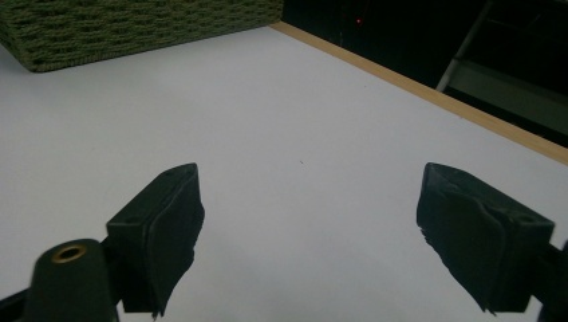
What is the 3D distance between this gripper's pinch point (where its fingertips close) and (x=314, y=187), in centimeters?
12.7

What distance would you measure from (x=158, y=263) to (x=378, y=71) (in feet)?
1.453

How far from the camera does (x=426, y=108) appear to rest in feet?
1.239

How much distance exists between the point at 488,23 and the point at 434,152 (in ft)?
4.629

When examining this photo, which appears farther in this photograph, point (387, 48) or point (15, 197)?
point (387, 48)

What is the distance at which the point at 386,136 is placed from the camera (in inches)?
12.29

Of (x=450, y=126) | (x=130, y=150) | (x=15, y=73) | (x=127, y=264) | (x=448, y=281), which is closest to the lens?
(x=127, y=264)

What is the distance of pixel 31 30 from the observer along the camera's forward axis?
270mm

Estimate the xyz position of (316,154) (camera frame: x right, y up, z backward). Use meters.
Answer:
(0.031, 0.005, -0.268)

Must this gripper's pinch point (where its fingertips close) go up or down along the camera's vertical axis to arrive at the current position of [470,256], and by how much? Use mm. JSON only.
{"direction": "down", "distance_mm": 18}

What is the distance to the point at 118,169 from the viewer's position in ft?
0.705

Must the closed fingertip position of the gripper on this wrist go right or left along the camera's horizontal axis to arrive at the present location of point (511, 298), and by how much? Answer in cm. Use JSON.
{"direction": "right", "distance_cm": 4.4}

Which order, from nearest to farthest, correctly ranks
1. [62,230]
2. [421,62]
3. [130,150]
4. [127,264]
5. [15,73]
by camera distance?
[127,264] → [62,230] → [130,150] → [15,73] → [421,62]

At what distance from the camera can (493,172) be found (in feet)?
0.978

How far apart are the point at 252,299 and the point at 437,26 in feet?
5.319

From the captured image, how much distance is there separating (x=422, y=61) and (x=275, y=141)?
1518mm

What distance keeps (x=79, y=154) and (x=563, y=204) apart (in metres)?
0.430

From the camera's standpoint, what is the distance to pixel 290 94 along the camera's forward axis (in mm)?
340

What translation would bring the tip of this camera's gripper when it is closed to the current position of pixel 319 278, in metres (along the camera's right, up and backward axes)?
(0.014, -0.067, -0.069)

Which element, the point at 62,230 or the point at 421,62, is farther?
the point at 421,62

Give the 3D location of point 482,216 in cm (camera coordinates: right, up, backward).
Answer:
(4.8, -1.3, -6.9)

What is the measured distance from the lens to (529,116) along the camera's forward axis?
143.8 centimetres

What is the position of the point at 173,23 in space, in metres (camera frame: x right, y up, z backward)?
(-0.140, 0.174, -0.368)

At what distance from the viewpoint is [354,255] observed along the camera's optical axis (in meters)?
0.197

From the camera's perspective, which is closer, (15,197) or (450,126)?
(15,197)

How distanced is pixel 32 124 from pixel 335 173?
0.828ft

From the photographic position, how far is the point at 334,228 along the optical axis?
0.211m
